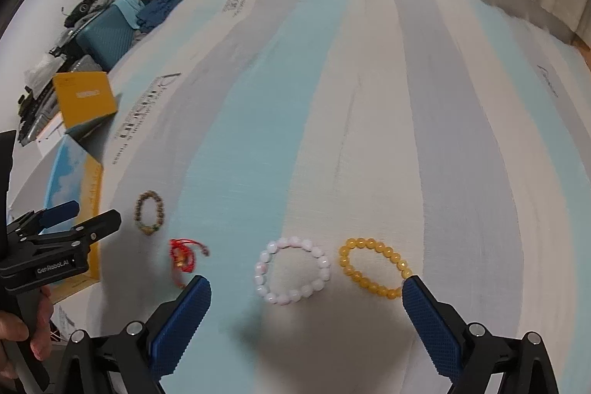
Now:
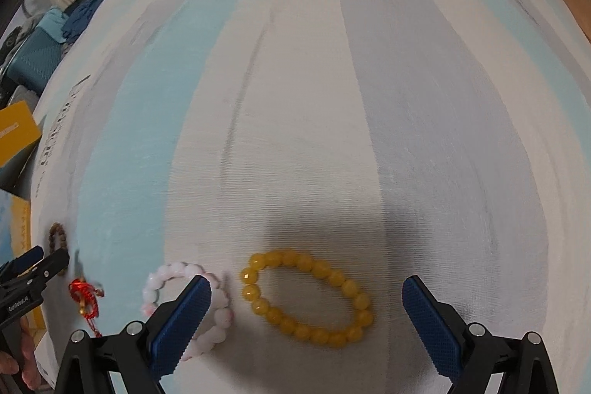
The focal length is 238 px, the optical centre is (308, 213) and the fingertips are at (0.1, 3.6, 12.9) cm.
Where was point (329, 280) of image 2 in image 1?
[390, 259]
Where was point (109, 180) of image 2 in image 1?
[225, 169]
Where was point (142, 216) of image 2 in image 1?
[264, 202]
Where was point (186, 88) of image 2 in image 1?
[297, 119]
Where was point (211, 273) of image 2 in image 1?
[319, 246]
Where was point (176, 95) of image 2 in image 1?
[290, 122]
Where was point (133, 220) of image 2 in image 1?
[255, 204]
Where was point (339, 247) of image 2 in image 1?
[398, 242]
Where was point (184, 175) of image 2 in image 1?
[303, 182]
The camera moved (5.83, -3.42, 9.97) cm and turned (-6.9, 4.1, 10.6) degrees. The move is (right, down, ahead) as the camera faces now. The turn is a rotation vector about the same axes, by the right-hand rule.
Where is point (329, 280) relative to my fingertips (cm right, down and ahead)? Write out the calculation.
Same point in image 1: (390, 259)
Lens distortion: small
With the camera's turn undone = (390, 259) rotated by (6.9, -4.1, -10.6) degrees = (375, 216)
Parallax in y = 216 - 280 = -64 px
Pixels from centre = 216 - 213 = 3 px
Depth = (focal length × move down - pixels from centre × move ahead) / parallax = (238 × (-3.42) - 3 × 9.97) / (-64) = (-813.96 - 29.91) / (-64) = -843.87 / (-64) = 13.2 cm
Right of the camera = (x - centre x) × depth / focal length = (329 - 308) × 13.2 / 238 = 1.2 cm
Down from the camera = (y - centre y) × depth / focal length = (280 - 213) × 13.2 / 238 = 3.7 cm
Offset = (right, down, depth) - fingertips = (1.2, 3.7, 13.2) - (0.1, 3.6, 12.9) = (1.1, 0.1, 0.3) cm
Is that point where the fingertips would close? yes
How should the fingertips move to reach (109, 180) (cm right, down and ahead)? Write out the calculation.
Same point in image 1: (225, 169)
Lens distortion: too large to triangulate
Estimated depth ≈ 16.8 cm
Right of the camera ≈ -19.3 cm
Down from the camera ≈ -3.2 cm
Offset = (right, down, depth) - fingertips = (-19.3, -3.2, 16.8) - (0.1, 3.6, 12.9) = (-19.4, -6.8, 3.9) cm
Is that point where the fingertips would close? no
